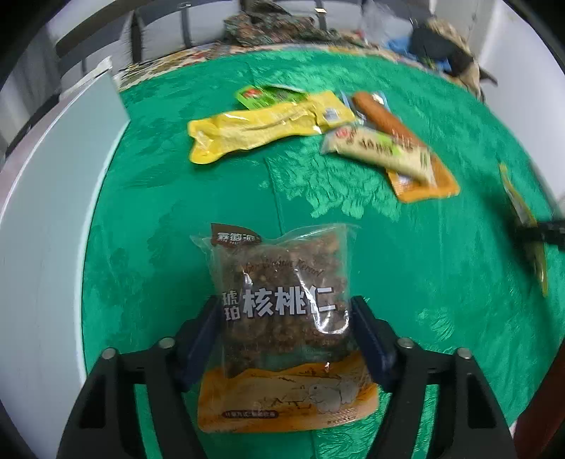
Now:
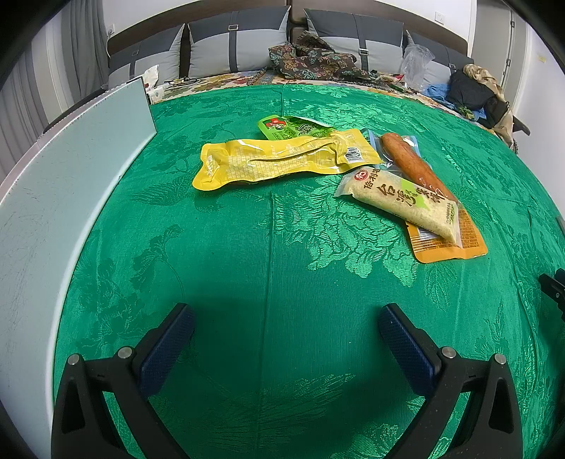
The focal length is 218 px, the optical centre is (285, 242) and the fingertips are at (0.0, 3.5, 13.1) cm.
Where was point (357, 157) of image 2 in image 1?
[335, 117]
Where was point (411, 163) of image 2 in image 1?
[383, 118]
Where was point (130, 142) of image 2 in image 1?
[109, 134]
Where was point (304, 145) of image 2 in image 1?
[286, 111]
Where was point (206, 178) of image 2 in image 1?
[201, 153]
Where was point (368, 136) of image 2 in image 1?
[341, 97]
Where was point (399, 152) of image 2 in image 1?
[371, 109]
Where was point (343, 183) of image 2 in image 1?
[326, 141]
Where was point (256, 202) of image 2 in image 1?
[253, 167]
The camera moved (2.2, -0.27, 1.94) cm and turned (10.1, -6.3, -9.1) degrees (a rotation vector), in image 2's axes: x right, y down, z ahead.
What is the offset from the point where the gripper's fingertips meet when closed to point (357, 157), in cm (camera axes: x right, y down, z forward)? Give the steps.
Match in image 1: (335, 117)
Lens distortion: too large to triangulate
Estimated depth ≈ 17.7 cm
Right of the camera ≈ 6.4 cm
Down from the camera ≈ -7.6 cm
From the fingertips = (right, down, depth) - fingertips = (6.4, -7.6, 17.7) - (0.0, 3.5, 13.1) = (6.4, -11.1, 4.6) cm
Between the fingers? no
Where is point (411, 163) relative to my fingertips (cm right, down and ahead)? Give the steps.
Match in image 1: (383, 118)
Lens distortion: too large to triangulate
Estimated depth ≈ 17.3 cm
Right of the camera ≈ 11.9 cm
Down from the camera ≈ -7.6 cm
From the fingertips = (right, down, depth) - fingertips = (11.9, -7.6, 17.3) - (0.0, 3.5, 13.1) = (11.9, -11.1, 4.2) cm
Between the fingers? no
